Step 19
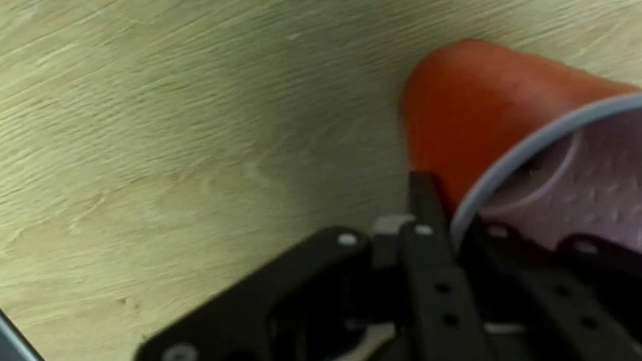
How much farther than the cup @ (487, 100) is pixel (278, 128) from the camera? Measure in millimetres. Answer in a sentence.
Measured from the camera, pixel (278, 128) sits behind the cup @ (487, 100) by 109 mm.
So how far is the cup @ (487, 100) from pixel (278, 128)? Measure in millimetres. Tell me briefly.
Straight-line distance, the cup @ (487, 100) to pixel (278, 128): 130 mm.
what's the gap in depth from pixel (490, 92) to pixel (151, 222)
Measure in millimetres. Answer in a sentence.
With pixel (490, 92) set to zero depth, pixel (151, 222) sits at 135 mm.
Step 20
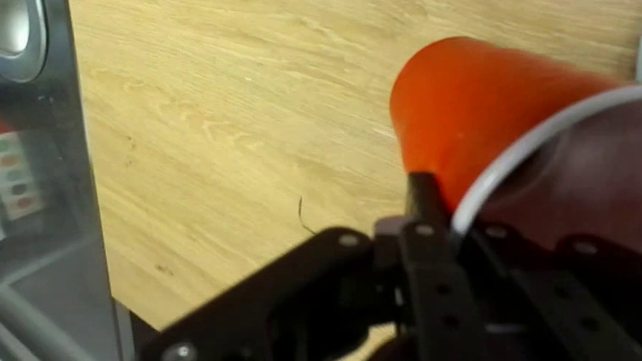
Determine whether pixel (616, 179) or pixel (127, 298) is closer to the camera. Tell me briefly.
Depth-wise, of pixel (616, 179) and pixel (127, 298), the nearer is pixel (616, 179).
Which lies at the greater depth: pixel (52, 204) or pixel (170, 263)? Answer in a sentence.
Between pixel (52, 204) and pixel (170, 263), the one lying at greater depth is pixel (52, 204).
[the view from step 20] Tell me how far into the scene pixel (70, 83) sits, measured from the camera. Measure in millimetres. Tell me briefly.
Along the camera's viewing axis, pixel (70, 83) is 566 mm out.
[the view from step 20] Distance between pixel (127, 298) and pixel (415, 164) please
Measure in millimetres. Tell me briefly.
The distance separating pixel (127, 298) and pixel (415, 164) is roughly 585 mm.
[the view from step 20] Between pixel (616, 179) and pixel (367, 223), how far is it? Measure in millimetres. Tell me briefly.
As the crow flies, pixel (367, 223) to pixel (616, 179) is 215 mm.
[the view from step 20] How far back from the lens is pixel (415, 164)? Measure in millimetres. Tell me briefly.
The distance from the camera to pixel (415, 164) is 183 mm.
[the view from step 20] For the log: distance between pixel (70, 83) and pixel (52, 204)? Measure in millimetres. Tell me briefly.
Pixel (70, 83) and pixel (52, 204) sit about 229 mm from each other.
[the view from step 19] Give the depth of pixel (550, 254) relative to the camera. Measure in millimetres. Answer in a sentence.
The estimated depth of pixel (550, 254) from the camera is 123 mm.
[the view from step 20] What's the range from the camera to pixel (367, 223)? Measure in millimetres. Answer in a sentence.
From where the picture was taken, pixel (367, 223) is about 386 mm away.
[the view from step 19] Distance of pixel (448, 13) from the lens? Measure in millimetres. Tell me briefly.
The scene depth at pixel (448, 13) is 235 mm.
